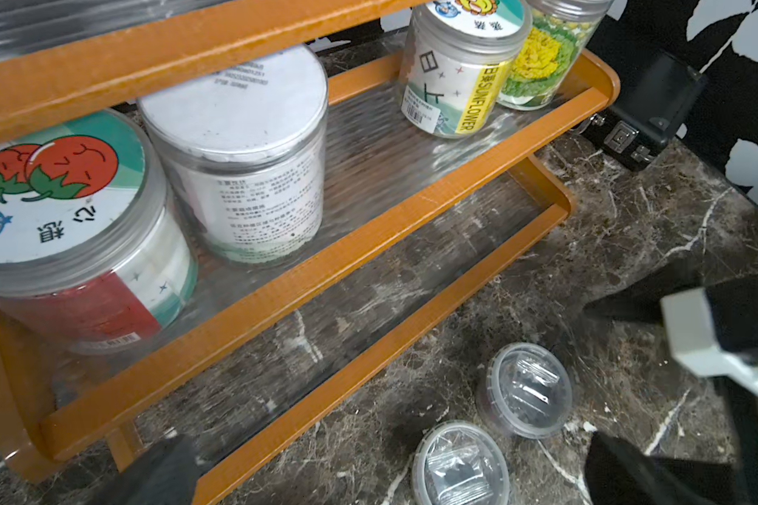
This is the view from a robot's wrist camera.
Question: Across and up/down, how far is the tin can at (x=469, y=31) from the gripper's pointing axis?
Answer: 5.0 centimetres to the right / 7.3 centimetres up

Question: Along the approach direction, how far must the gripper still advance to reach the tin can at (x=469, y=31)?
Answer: approximately 22.3 centimetres

